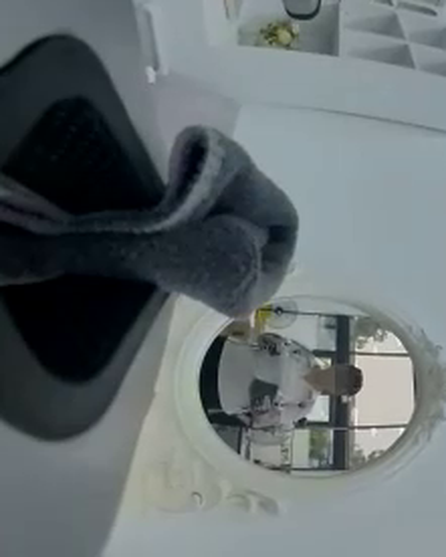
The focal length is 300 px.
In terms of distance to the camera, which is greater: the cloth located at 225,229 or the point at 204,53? point at 204,53
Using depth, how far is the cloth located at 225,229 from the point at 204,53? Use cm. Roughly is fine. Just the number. 123
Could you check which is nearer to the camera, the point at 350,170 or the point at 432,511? point at 432,511
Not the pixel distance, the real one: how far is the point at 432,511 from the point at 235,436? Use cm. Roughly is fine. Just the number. 52
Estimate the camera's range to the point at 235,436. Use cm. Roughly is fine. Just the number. 72
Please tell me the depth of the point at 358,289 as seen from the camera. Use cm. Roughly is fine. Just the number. 77
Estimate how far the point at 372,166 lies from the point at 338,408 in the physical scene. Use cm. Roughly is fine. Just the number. 81
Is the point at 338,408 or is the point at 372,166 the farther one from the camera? point at 372,166
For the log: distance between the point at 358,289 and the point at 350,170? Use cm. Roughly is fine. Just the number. 46
